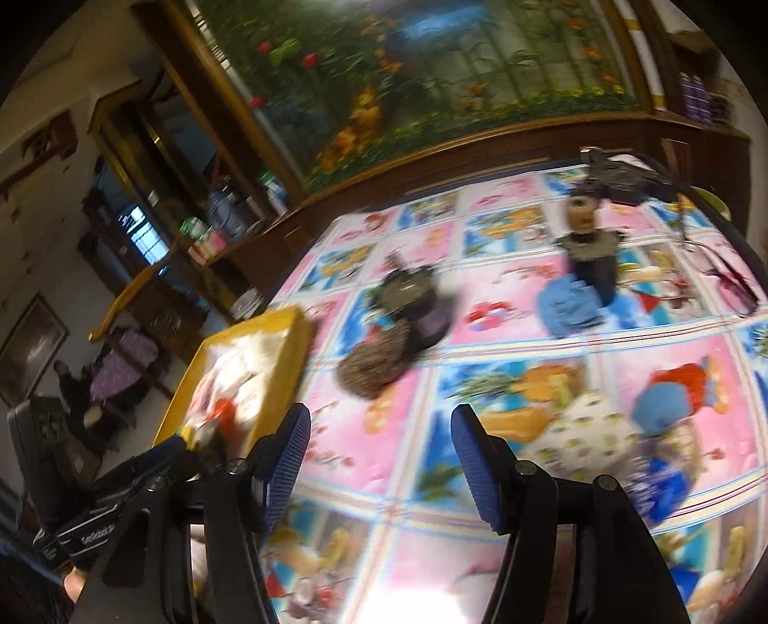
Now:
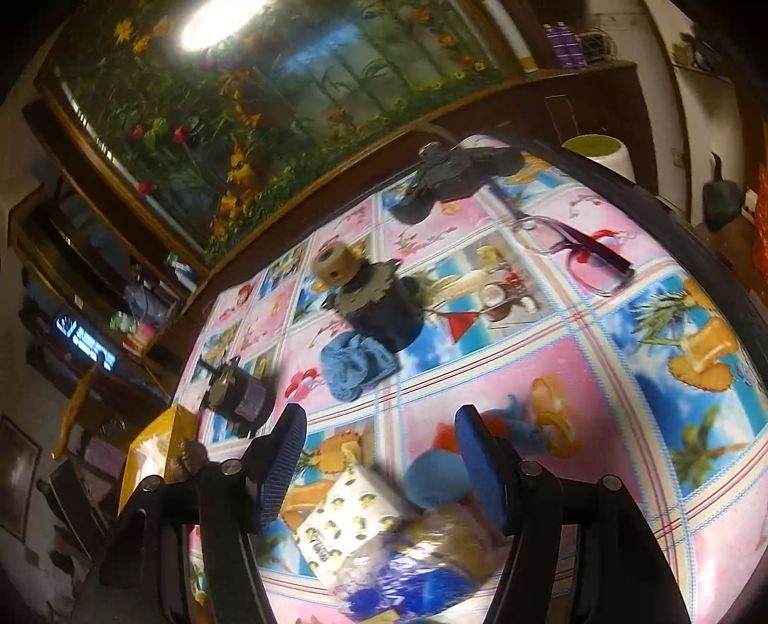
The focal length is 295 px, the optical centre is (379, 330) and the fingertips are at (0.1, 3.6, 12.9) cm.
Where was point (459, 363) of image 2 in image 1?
[654, 330]
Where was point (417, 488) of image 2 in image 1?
[647, 413]
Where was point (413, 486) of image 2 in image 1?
[638, 413]
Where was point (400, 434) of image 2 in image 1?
[610, 374]
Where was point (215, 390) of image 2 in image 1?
[396, 295]
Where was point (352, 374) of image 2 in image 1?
[580, 312]
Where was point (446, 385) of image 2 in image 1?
[646, 343]
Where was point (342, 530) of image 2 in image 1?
[590, 447]
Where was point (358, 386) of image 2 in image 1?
[576, 325]
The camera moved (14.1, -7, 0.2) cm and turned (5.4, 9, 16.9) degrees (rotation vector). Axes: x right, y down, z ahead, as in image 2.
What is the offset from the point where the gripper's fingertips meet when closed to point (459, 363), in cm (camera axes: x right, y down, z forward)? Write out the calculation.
In image 1: (654, 330)
Lens distortion: too large to triangulate
Estimated depth ≈ 20.5 cm
Right of the camera ≈ 5.7 cm
Down from the camera ≈ 2.4 cm
From the fingertips = (right, down, depth) - fingertips = (5.7, 2.4, 20.5) - (0.1, 3.6, 12.9) = (5.6, -1.2, 7.6) cm
Between the fingers? no
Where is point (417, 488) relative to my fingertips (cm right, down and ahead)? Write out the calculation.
In image 1: (647, 413)
Lens distortion: too large to triangulate
Estimated depth ≈ 14.0 cm
Right of the camera ≈ 2.0 cm
Down from the camera ≈ 8.5 cm
From the fingertips = (right, down, depth) - fingertips = (2.0, 8.5, 14.0) - (0.1, 3.6, 12.9) = (1.9, 4.9, 1.1) cm
Between the fingers? no
